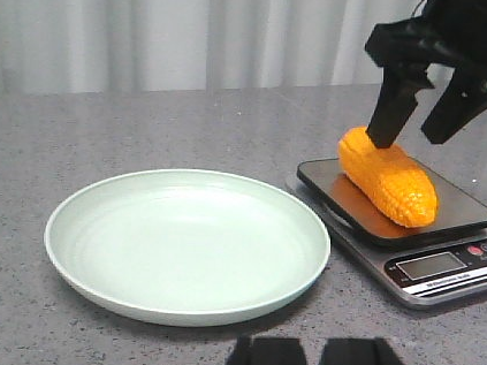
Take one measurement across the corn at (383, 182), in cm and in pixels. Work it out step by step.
True size ≈ 4.5 cm
Opposite edges: (368, 198), (408, 158)
Apparent size = √((408 − 368)² + (198 − 158)²) = 57 px
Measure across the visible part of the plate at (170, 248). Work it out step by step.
True size ≈ 18.9 cm
Opposite edges: (45, 247), (329, 247)
Apparent size = 329 − 45 = 284 px
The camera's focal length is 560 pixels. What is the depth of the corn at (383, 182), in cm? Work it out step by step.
Distance = focal length × true size ÷ apparent size = 560 × 4.5 ÷ 57 = 44.2 cm
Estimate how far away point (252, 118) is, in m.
0.718
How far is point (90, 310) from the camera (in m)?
0.358
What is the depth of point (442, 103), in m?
0.439
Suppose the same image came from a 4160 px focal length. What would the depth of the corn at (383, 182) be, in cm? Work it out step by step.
Distance = focal length × true size ÷ apparent size = 4160 × 4.5 ÷ 57 = 328.4 cm
